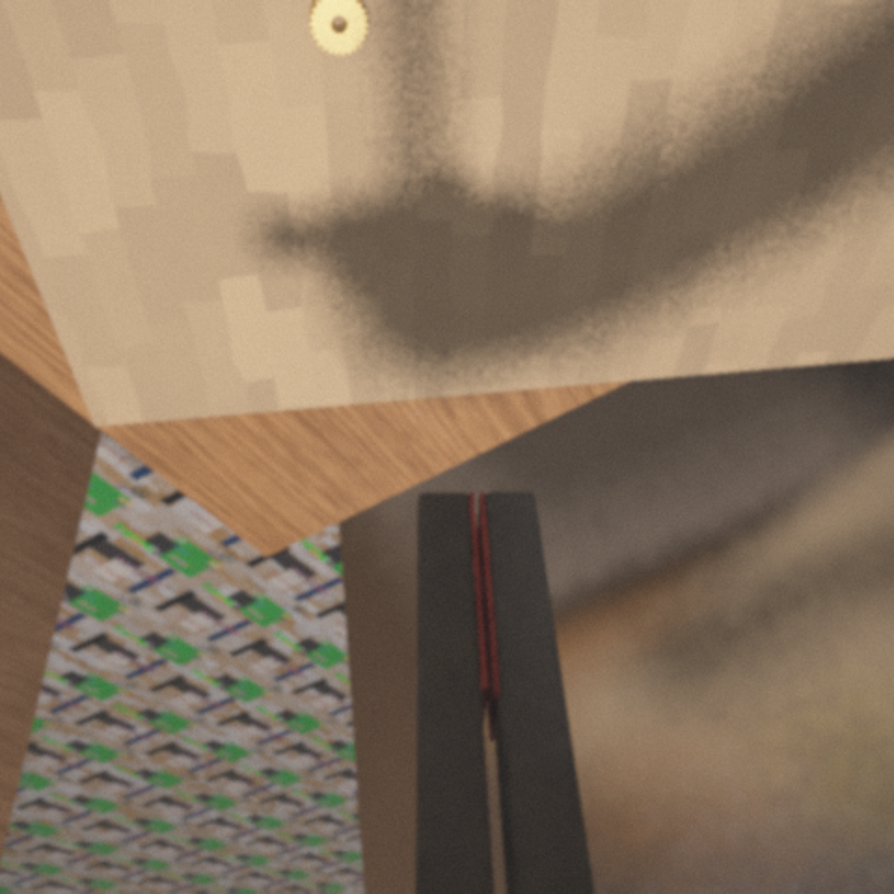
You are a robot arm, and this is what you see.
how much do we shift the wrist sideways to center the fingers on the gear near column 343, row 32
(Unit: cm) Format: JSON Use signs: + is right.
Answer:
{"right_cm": -3.8}
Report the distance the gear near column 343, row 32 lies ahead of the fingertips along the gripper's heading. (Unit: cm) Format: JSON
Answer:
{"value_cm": 21.1}
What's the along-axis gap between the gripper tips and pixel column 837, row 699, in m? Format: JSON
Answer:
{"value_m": 0.109}
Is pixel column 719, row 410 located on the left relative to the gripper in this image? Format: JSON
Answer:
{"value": false}
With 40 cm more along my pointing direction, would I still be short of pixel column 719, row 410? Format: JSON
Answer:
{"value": false}
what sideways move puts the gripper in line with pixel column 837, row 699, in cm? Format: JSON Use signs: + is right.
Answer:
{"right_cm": 19.9}
